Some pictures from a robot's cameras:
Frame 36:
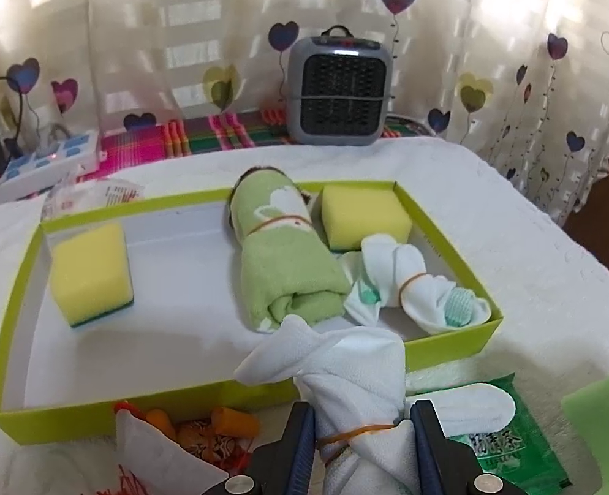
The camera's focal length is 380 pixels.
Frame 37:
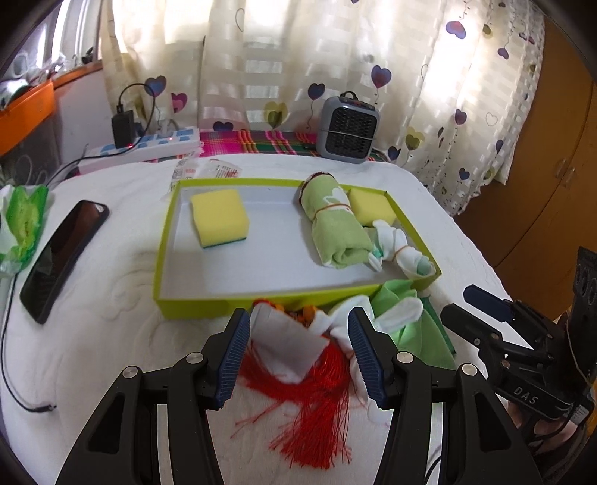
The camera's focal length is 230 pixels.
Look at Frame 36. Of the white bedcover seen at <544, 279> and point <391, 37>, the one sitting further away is point <391, 37>.
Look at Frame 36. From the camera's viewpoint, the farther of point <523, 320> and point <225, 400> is point <523, 320>.
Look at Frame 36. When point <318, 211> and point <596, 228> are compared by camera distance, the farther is point <596, 228>.
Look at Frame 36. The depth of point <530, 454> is 0.147 metres.
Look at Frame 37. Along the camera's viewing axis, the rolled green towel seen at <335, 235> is 0.210 metres out.
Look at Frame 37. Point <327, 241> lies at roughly 0.212 metres from the camera.
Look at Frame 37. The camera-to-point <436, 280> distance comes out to 0.262 metres.
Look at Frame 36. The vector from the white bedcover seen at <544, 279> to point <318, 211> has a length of 0.200 metres.
